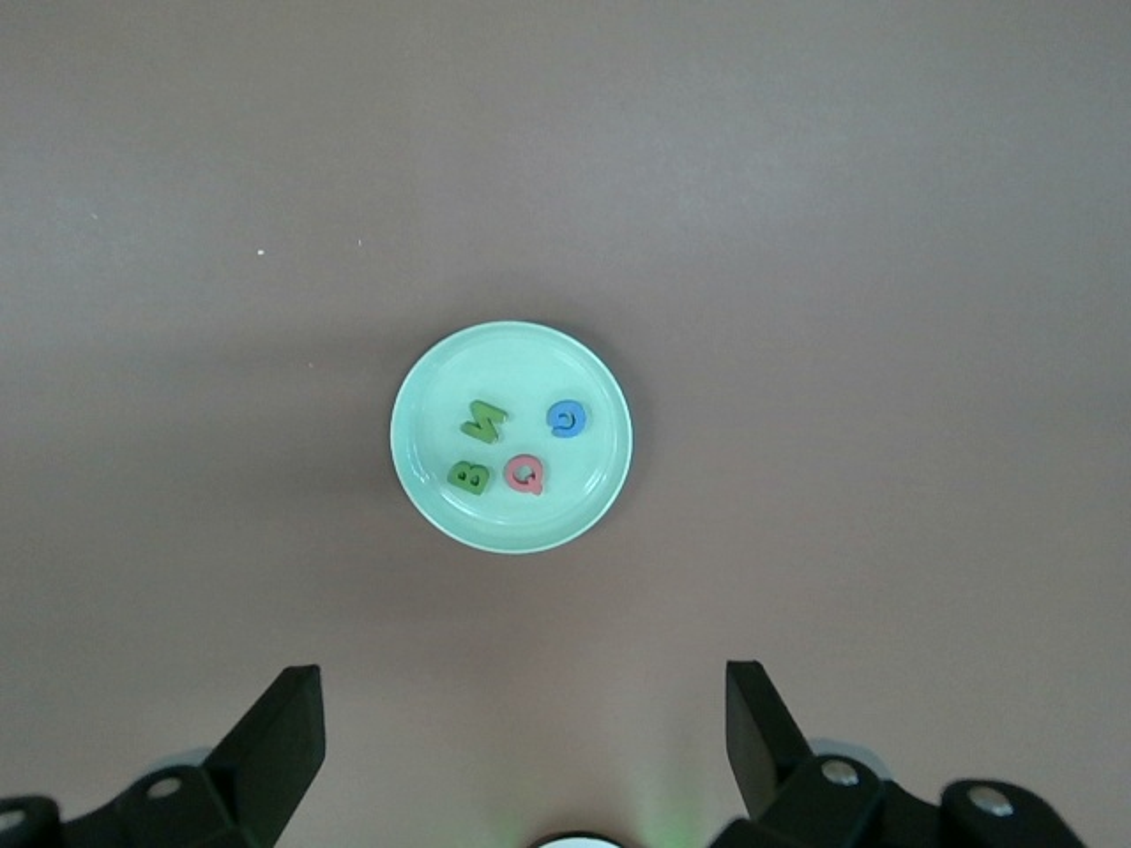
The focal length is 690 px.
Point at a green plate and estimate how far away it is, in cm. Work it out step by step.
Pixel: (513, 424)
Opposite edges: (391, 437), (631, 437)
Span in pixels = 631 − 391 = 240 px
Physical span ≈ 19.8 cm
Distance from the camera = focal length × physical span / span in pixels = 690 × 19.8 / 240 = 56.9 cm
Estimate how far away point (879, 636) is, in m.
0.632
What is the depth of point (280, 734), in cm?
12.6
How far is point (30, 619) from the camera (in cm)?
64.0
